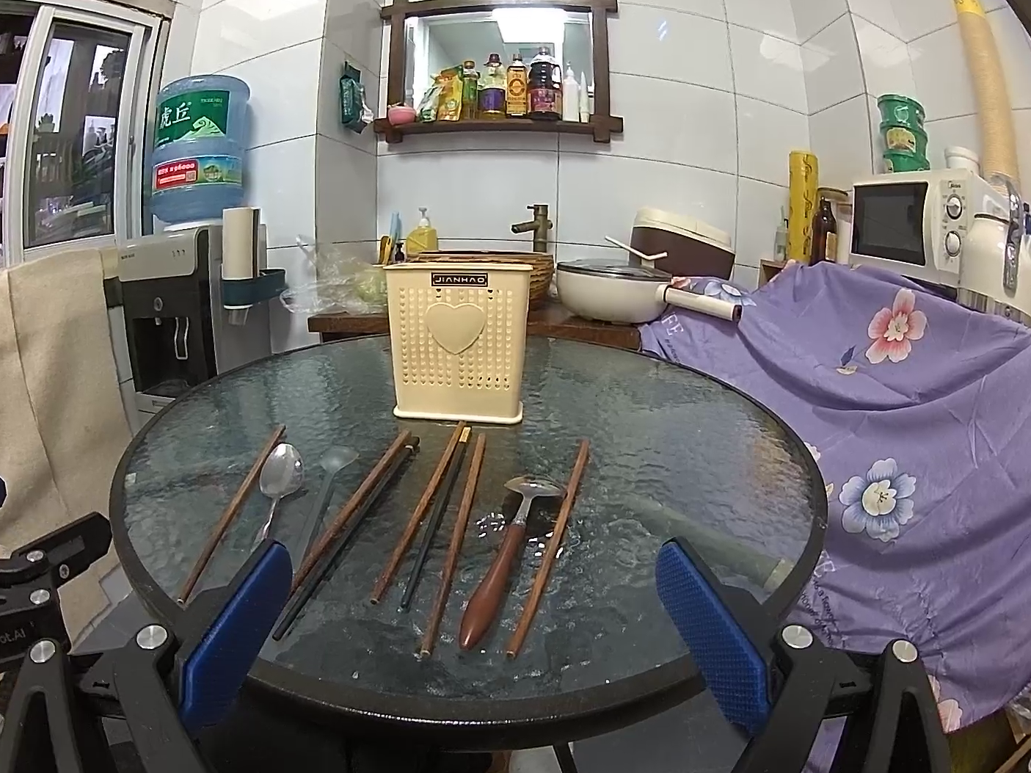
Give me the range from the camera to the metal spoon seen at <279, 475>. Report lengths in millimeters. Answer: 327
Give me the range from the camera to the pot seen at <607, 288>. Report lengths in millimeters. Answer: 926
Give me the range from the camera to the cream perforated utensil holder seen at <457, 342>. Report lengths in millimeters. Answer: 432
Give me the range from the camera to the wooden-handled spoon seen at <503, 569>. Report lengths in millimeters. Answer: 237
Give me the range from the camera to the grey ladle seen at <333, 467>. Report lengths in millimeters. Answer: 370
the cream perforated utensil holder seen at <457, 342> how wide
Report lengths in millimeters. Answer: 132
